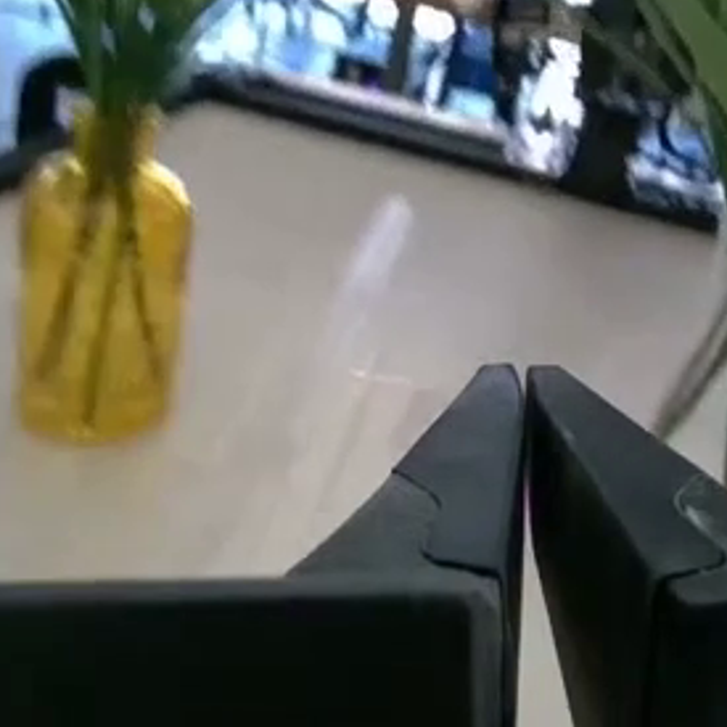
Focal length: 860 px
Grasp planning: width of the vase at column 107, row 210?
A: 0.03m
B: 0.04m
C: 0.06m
C
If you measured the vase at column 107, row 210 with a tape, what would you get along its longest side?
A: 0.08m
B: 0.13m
B
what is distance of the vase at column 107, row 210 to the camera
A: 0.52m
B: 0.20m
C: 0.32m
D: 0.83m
C
